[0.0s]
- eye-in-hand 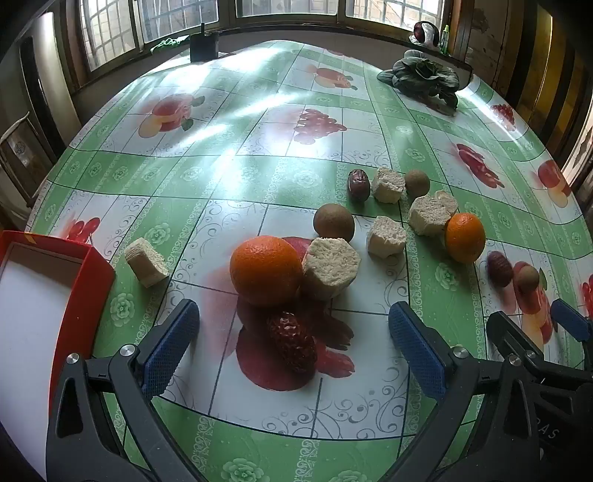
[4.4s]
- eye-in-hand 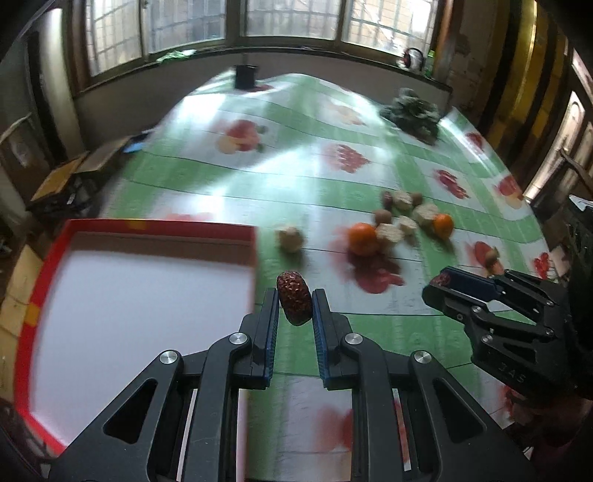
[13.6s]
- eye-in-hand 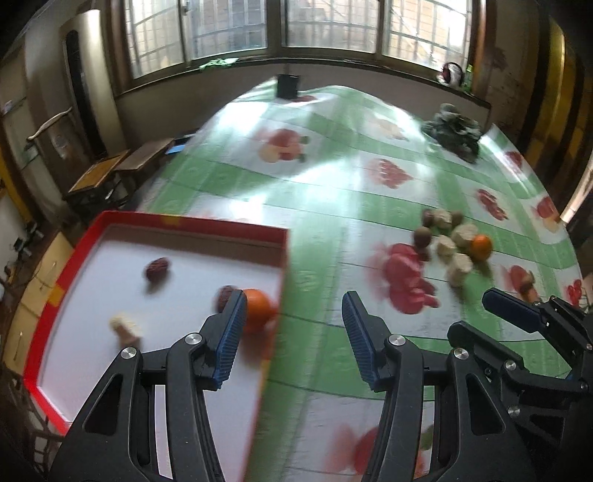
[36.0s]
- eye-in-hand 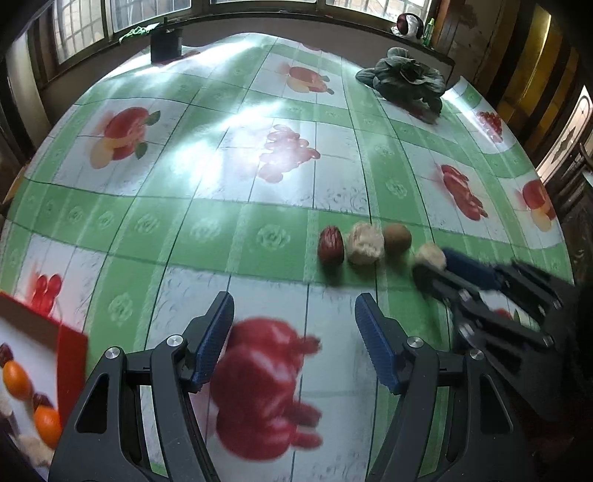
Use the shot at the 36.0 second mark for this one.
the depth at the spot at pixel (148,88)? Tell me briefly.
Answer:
Roughly 20.5cm from the viewpoint.
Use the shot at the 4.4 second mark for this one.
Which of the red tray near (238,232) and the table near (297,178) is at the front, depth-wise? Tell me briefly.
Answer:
Should be the red tray.
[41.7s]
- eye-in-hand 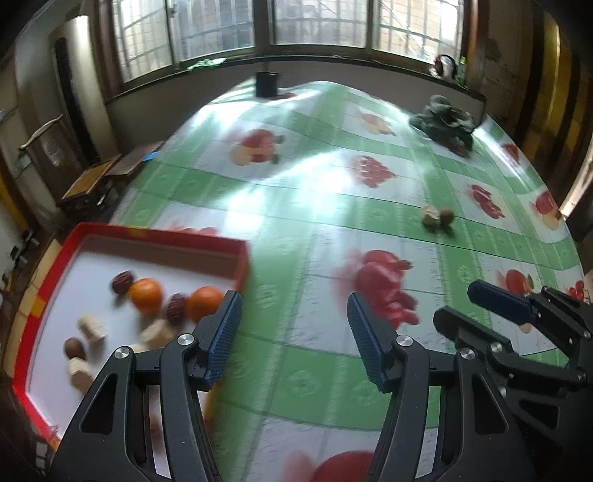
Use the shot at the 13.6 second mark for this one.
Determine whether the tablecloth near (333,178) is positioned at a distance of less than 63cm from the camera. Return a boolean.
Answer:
true
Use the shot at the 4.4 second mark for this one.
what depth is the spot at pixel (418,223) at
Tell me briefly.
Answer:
It's about 27.9cm away.
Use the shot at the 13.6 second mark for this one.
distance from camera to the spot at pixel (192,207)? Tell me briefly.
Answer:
28.3cm from the camera.
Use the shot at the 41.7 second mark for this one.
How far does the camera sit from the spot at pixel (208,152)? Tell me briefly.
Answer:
It's about 32.3cm away.
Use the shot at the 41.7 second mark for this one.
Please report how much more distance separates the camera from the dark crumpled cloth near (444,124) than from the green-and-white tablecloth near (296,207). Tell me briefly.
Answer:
Roughly 12.8cm farther from the camera.
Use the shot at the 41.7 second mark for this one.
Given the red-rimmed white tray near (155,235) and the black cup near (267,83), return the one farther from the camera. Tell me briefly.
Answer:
Farther: the black cup
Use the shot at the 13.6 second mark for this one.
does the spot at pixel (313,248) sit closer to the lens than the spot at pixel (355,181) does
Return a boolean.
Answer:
true
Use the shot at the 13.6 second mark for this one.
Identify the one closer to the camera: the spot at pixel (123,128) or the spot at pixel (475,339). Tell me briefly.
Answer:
The spot at pixel (475,339) is nearer the lens.
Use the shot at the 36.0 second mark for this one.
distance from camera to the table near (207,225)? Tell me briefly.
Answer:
I'd estimate 15.7cm.
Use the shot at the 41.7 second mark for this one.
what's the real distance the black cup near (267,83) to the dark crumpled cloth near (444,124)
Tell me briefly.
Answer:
Around 42.3cm.
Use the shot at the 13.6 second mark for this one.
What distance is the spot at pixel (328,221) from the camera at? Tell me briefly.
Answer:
Roughly 27.0cm from the viewpoint.
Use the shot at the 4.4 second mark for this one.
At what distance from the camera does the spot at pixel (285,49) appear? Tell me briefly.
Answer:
Estimated at 93.1cm.
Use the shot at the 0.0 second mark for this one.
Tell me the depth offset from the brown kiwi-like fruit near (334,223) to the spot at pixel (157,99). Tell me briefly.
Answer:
by 10.9cm
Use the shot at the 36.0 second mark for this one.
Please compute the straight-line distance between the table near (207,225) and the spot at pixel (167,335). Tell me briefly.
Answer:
roughly 8.1cm
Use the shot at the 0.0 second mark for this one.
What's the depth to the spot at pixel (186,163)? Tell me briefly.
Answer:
Roughly 19.3cm.
